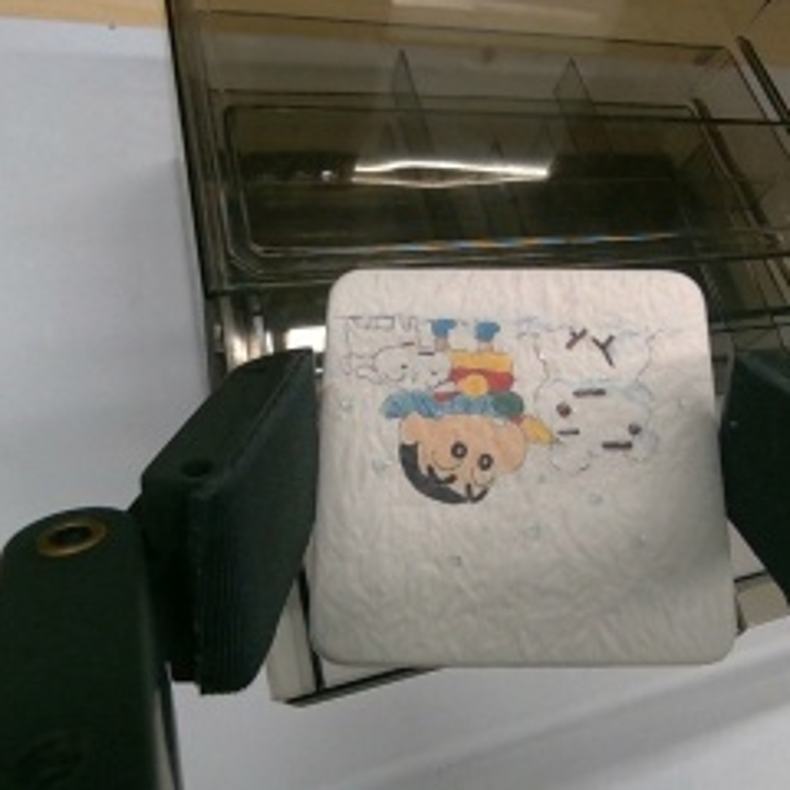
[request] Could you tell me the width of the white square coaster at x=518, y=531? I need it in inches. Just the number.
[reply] 2.1
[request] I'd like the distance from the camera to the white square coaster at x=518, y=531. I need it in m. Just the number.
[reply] 0.095
